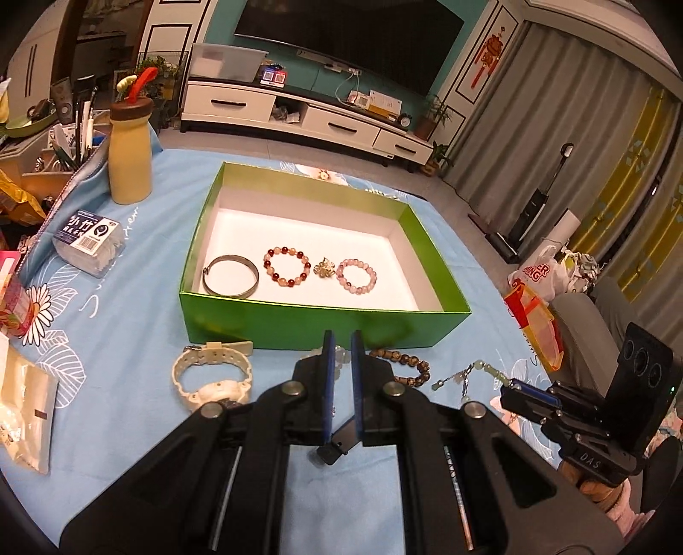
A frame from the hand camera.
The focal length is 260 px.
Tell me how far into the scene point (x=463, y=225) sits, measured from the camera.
That's 1.97 m.
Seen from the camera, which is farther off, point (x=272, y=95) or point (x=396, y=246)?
Point (x=272, y=95) is the more distant one.
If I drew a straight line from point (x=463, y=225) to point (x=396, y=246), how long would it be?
Best guess: 1.84 m.
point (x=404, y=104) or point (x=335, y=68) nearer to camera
Point (x=335, y=68) is in front.
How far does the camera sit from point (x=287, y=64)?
Point (x=287, y=64) sits about 1.49 m away.
